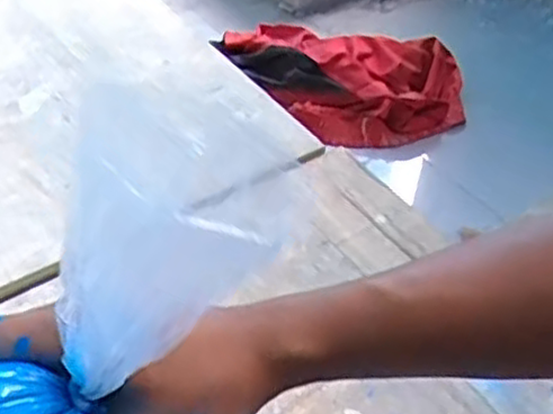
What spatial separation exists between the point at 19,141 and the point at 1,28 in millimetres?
237

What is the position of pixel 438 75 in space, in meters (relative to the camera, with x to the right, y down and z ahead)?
(0.242, -0.196, 1.131)

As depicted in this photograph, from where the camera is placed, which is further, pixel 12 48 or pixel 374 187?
pixel 12 48

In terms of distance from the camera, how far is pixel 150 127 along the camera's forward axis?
2.980 ft

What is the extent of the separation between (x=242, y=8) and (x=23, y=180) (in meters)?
0.601

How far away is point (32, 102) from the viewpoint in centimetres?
94.9

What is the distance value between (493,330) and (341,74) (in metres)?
0.763

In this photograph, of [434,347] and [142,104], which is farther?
[142,104]

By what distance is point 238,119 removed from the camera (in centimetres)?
95.9

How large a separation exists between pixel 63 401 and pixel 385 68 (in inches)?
33.98

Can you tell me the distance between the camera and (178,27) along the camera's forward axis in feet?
3.518

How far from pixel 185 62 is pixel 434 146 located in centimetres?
37.8

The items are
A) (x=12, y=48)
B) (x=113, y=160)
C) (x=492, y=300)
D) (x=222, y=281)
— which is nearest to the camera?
(x=492, y=300)

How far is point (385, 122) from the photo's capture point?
108.0 cm

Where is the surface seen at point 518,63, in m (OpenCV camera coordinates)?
(0.396, -0.235, 1.232)

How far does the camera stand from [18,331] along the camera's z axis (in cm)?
32.4

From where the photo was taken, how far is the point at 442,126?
1.087 meters

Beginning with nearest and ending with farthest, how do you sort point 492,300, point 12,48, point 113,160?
point 492,300 < point 113,160 < point 12,48

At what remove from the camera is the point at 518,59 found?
1.237 meters

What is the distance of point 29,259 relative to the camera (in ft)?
2.560

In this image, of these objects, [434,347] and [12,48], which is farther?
[12,48]

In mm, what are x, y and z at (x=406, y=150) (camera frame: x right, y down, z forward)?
(187, -82, 1100)

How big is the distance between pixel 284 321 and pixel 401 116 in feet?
2.514
